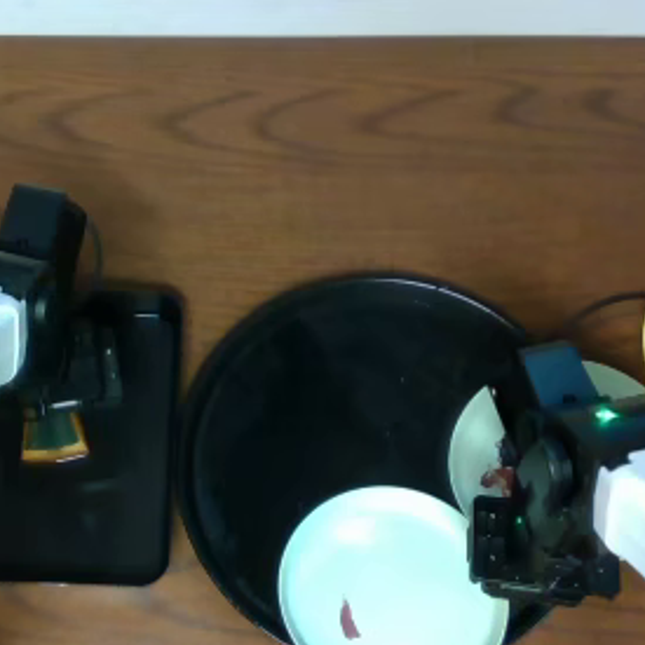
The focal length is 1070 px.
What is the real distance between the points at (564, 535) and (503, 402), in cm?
9.7
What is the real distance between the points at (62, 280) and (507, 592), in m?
0.386
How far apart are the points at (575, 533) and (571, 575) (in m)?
0.085
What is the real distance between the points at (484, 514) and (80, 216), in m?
0.359
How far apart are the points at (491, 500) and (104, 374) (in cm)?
31.1
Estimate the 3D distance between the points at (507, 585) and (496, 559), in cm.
1.9
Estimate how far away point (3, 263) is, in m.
0.660
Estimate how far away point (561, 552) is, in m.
0.710
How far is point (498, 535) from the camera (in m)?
0.764
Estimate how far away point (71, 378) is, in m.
0.830
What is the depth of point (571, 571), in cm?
73.0
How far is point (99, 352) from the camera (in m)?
0.855
